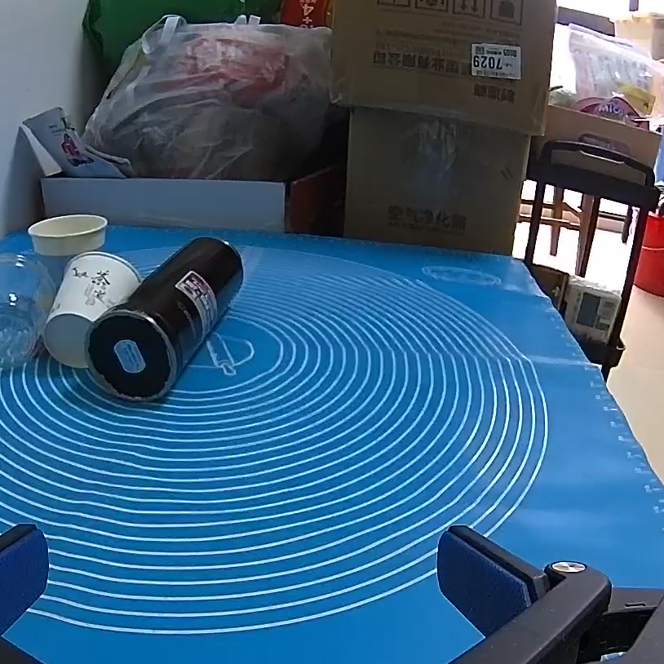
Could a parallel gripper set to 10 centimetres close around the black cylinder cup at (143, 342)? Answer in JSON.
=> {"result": true}
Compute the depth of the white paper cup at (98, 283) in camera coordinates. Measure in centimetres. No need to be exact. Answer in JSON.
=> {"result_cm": 44}
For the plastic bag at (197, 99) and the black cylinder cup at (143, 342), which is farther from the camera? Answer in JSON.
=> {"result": "plastic bag"}
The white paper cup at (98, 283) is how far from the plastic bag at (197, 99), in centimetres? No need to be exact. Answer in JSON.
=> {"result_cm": 45}
